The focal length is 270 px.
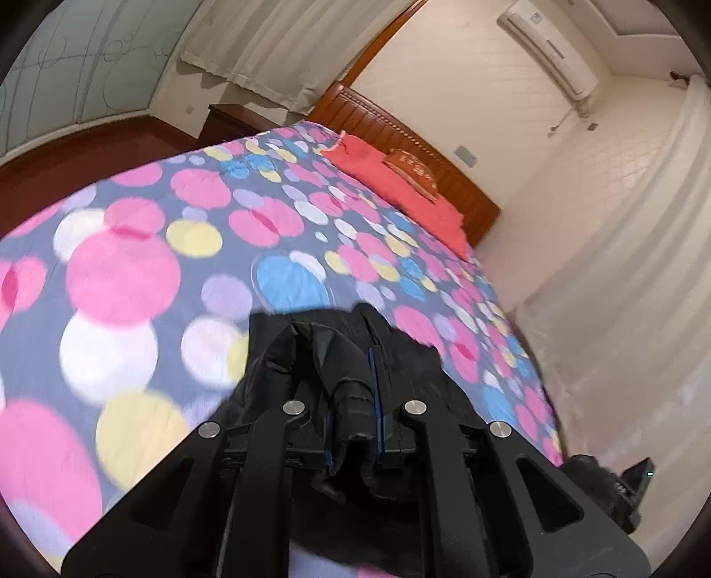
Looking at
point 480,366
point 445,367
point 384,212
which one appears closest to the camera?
point 445,367

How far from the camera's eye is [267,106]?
148.8 centimetres

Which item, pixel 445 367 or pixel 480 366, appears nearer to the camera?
pixel 445 367

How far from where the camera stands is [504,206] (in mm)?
1738

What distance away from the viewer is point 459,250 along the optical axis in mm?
1385

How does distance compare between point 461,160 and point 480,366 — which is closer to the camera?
point 480,366

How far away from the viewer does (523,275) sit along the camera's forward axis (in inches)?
49.19

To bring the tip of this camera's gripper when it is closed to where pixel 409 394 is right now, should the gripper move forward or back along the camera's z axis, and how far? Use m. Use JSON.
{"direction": "back", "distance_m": 0.047}

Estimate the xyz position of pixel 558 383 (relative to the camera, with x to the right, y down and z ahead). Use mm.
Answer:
(730, 351, 746)

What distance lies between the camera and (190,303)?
0.991 feet

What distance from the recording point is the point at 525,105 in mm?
1299

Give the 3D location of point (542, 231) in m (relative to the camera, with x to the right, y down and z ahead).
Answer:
(1.038, -0.305, 1.249)

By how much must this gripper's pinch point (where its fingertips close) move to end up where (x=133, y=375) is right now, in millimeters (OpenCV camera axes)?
(-226, 56, 65)

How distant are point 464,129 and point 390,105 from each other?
507mm

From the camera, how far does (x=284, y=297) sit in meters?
0.43

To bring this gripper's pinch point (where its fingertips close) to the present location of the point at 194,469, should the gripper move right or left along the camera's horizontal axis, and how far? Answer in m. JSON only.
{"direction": "left", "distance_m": 0.039}

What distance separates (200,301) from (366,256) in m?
0.47

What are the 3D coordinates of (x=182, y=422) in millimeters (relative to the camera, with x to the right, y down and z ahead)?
(-172, 134, 205)

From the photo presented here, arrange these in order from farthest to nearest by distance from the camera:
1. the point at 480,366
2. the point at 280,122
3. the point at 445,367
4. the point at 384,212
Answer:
the point at 280,122, the point at 384,212, the point at 480,366, the point at 445,367

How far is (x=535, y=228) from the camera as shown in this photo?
4.355ft

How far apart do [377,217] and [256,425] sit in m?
0.99

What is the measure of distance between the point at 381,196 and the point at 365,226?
1.603ft

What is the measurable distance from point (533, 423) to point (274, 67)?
7.286 feet

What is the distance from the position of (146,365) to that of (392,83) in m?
1.86

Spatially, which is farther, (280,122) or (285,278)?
(280,122)

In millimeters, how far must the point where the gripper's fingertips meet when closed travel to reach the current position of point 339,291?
406

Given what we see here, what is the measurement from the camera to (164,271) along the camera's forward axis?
0.30 metres
